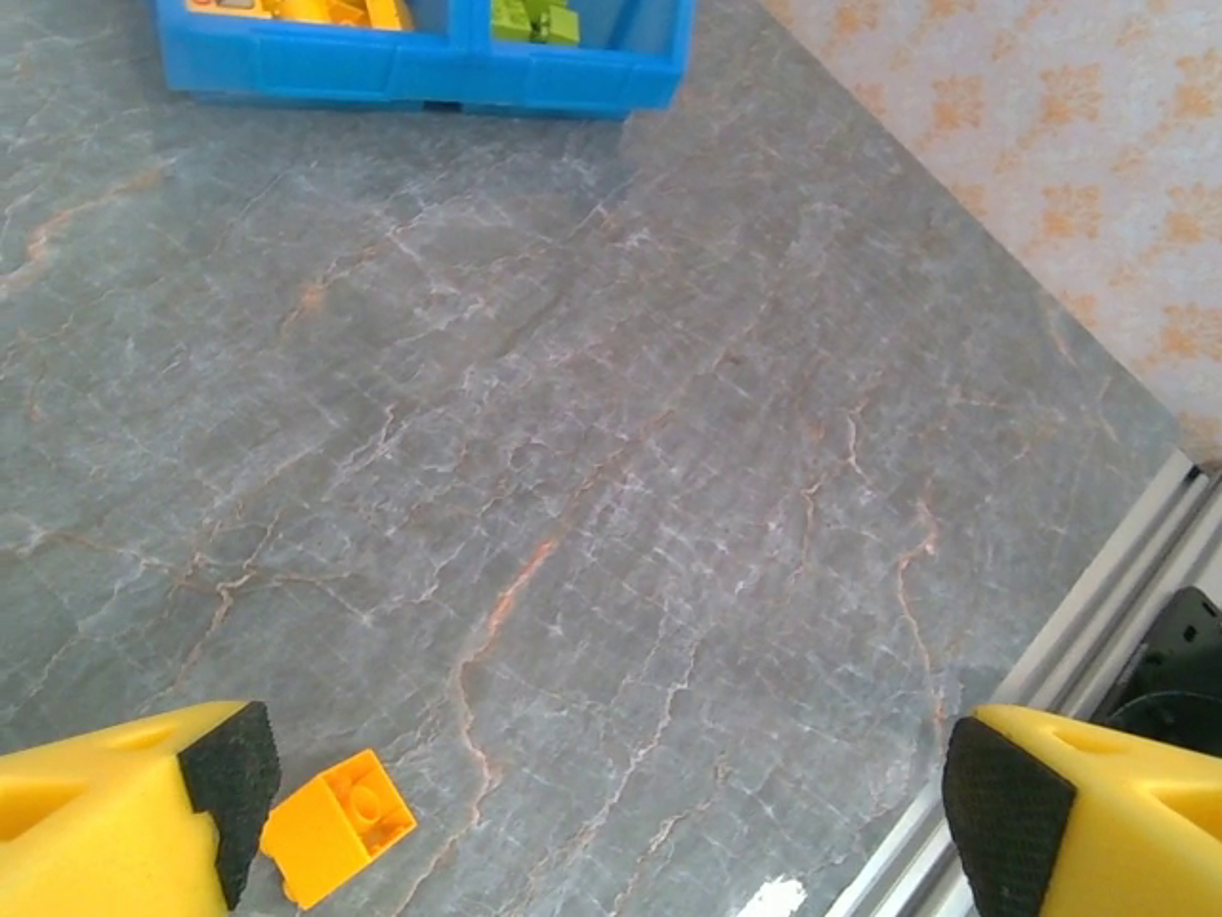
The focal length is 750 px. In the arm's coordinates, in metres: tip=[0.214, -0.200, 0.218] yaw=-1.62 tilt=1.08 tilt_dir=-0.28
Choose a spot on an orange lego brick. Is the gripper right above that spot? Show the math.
Orange lego brick: pixel (350, 812)
Where the gripper would land: (384, 873)
Offset right in the image ≈ -0.017 m
Offset up in the image ≈ 0.015 m
Image right, in the arm's axes = (cos(yaw), sin(yaw)) = (cos(-1.62), sin(-1.62)) = (-0.049, -0.999)
Image up, in the arm's axes = (-sin(yaw), cos(yaw)) = (0.999, -0.049)
Move = offset right × image right + offset up × image up = -0.017 × (-0.049, -0.999) + 0.015 × (0.999, -0.049) = (0.016, 0.016) m
New position = tip + move = (0.214, -0.200) + (0.016, 0.016) = (0.230, -0.184) m
Distance to move = √(0.016² + 0.016²) = 0.023 m
Lined up (within 0.02 m)? 0.023 ≥ 0.02, so no
